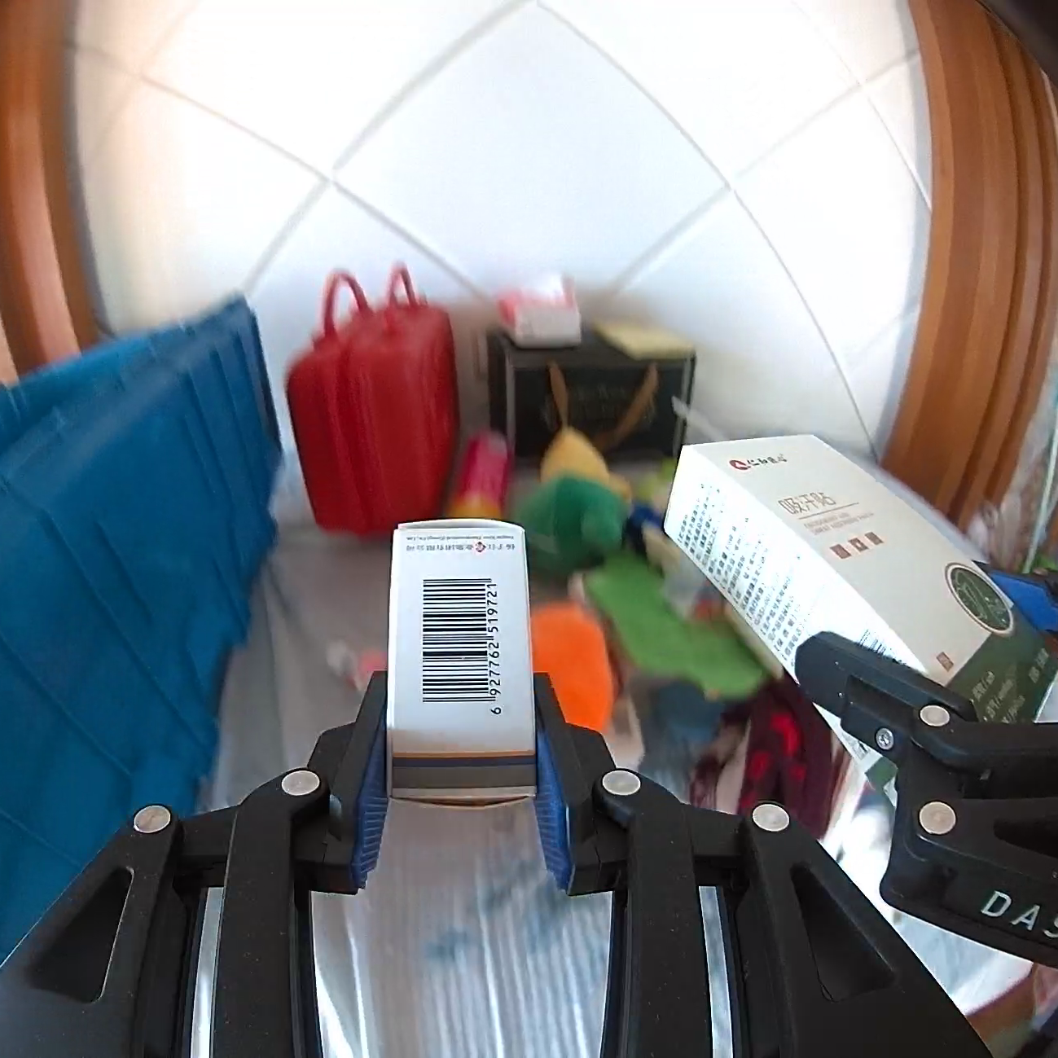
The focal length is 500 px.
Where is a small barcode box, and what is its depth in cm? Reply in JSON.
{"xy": [460, 707], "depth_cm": 9.4}
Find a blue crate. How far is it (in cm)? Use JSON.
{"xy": [44, 604], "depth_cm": 15.8}
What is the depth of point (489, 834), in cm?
32.0
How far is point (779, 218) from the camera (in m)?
0.544
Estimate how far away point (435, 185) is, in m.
0.554
